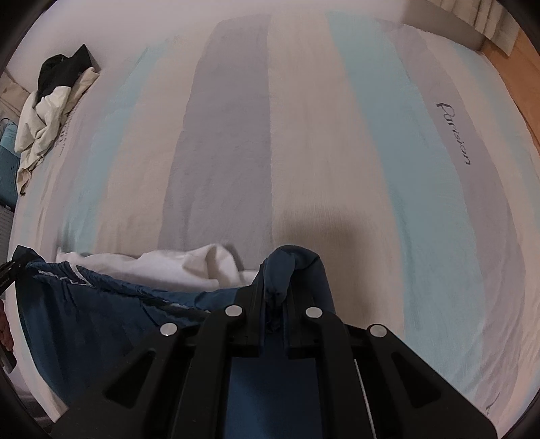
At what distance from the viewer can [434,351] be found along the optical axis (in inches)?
6.18

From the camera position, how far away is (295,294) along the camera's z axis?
9.1 cm

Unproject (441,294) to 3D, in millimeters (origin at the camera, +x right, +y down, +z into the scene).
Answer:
(194, 86, 178)

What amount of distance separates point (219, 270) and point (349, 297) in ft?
0.438

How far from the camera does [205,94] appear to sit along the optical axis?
0.971 feet

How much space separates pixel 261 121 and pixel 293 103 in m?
0.058

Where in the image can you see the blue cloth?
(101, 310)

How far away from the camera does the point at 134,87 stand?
34.0cm

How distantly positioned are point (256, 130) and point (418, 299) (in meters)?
0.290

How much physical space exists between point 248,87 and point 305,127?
129 mm

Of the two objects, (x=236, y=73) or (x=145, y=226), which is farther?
(x=236, y=73)

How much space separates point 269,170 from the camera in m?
0.244

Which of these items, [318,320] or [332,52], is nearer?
[318,320]

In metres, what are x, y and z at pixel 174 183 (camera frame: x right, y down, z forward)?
(-0.131, -0.049, 0.248)

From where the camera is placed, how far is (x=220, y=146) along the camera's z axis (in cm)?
26.0

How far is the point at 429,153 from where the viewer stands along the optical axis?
0.783ft

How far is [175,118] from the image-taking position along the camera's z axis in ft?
0.943
